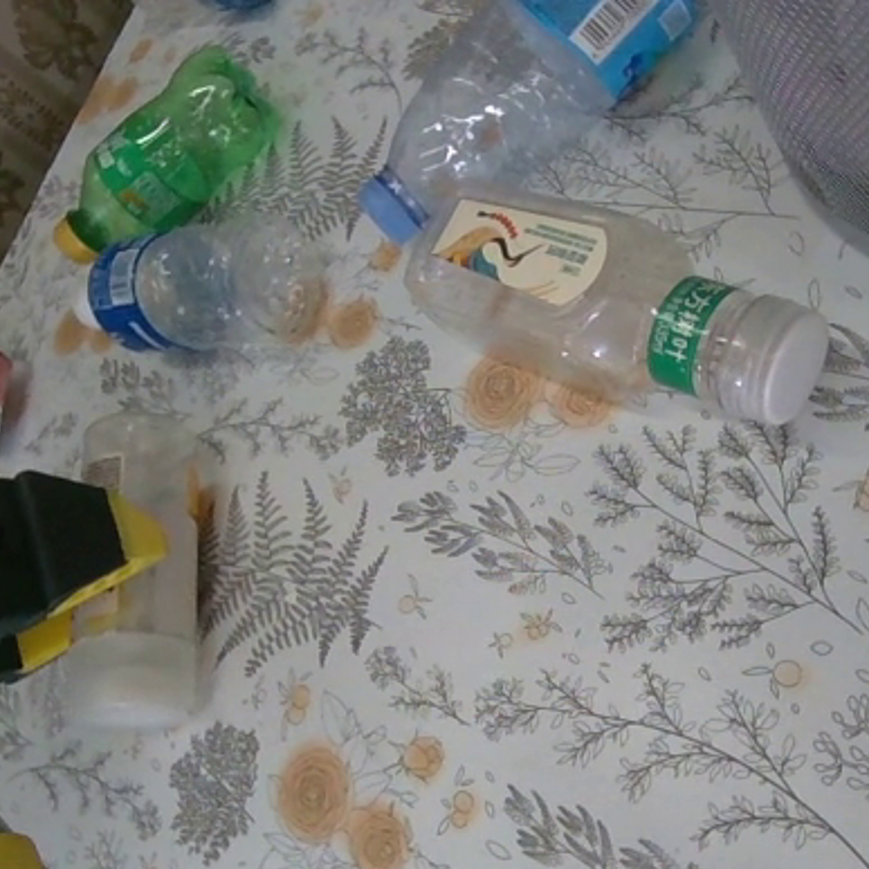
Seen from in front of a backlit sign showing this photo, does the green-labelled bottle at (209, 124) appear to the left or right of the white-capped bottle at (580, 293)?
left
In which direction, leftward or rightward from the camera, would a sideways sweep of the green-labelled bottle at (209, 124) bring it into contact with the white-capped bottle at (580, 293)?
rightward
Compared with the green-labelled bottle at (209, 124), does the white-capped bottle at (580, 293) have more room between it and the photo's top edge?
yes
